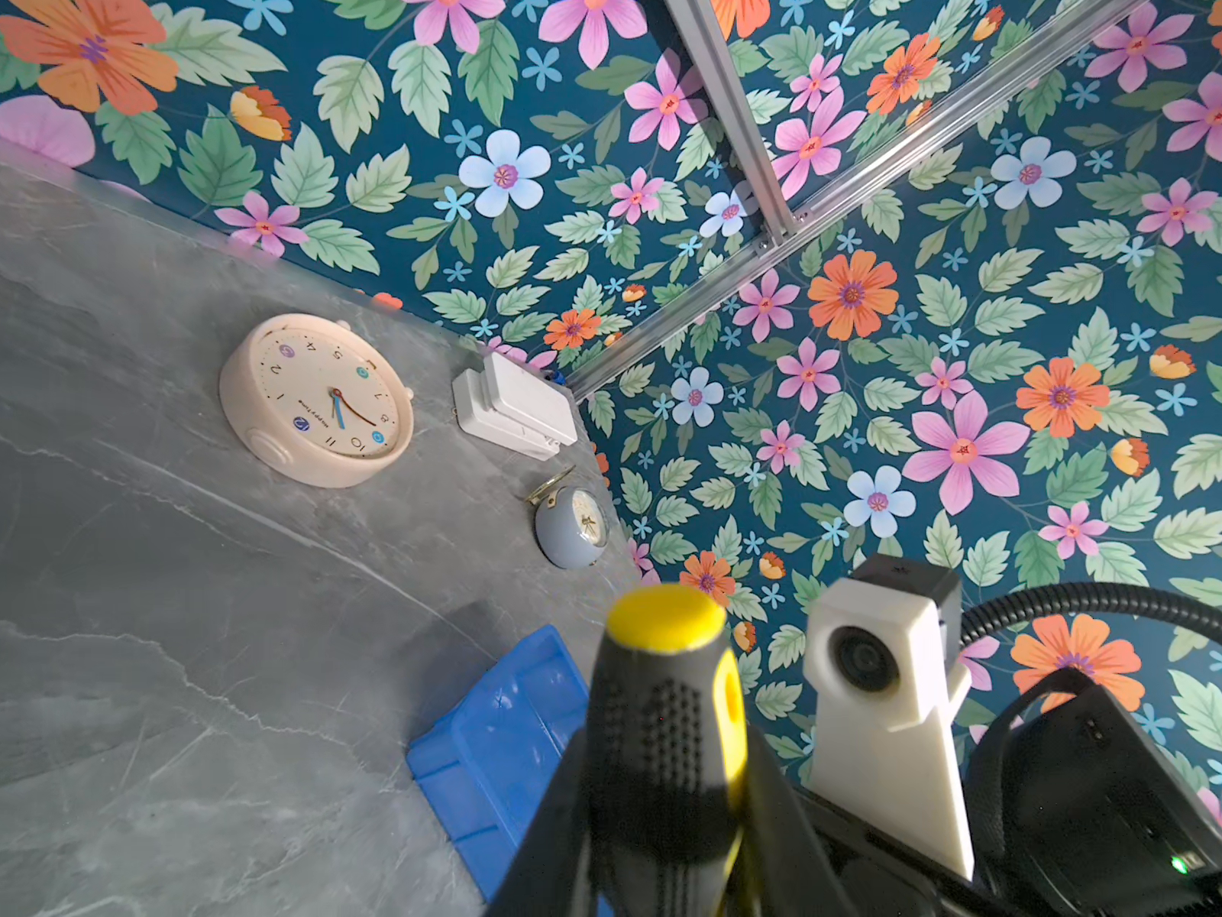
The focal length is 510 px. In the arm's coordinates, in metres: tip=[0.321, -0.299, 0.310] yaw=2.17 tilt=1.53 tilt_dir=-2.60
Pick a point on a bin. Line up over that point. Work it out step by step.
Bin: pixel (508, 730)
Where the gripper would land: below the image
Offset right in the image ≈ 0.170 m
Offset up in the image ≈ 0.207 m
Image right, in the arm's axes = (cos(yaw), sin(yaw)) = (cos(2.17), sin(2.17)) = (-0.564, 0.826)
Image up, in the arm's axes = (-sin(yaw), cos(yaw)) = (-0.826, -0.564)
Move = offset right × image right + offset up × image up = 0.170 × (-0.564, 0.826) + 0.207 × (-0.826, -0.564) = (-0.267, 0.024) m
Goal = tip + move = (0.321, -0.299) + (-0.267, 0.024) = (0.054, -0.275) m
Length of the move = √((-0.267)² + 0.024²) = 0.268 m
Lined up to begin with (within 0.02 m)? 0.268 ≥ 0.02, so no
